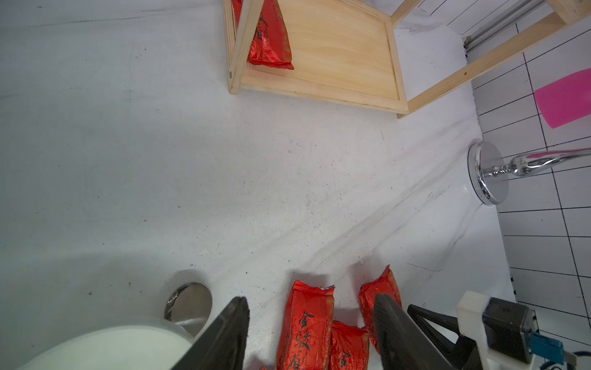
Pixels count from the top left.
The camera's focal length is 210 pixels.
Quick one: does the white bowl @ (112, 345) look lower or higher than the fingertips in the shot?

lower

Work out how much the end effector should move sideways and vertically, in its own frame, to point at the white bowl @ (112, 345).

0.120 metres left; 0.053 metres down

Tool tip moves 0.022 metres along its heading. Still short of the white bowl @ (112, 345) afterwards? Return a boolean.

false

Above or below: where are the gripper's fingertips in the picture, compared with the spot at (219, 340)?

above

